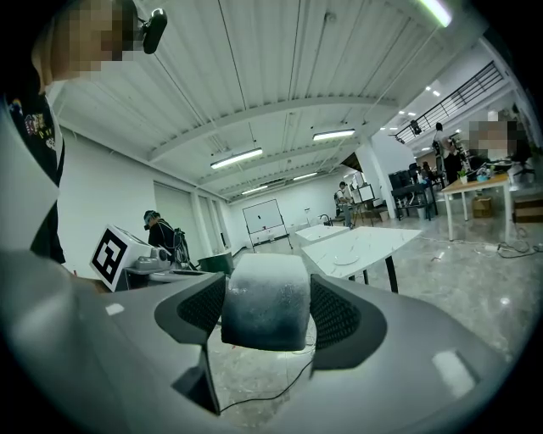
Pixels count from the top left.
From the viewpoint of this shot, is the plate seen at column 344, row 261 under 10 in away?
Nope
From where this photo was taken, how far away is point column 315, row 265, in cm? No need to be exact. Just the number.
79
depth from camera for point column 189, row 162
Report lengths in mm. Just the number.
2628
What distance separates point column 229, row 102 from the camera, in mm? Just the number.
1506
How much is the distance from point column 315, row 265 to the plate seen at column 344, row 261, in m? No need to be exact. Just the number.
0.21
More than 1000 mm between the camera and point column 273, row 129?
Yep
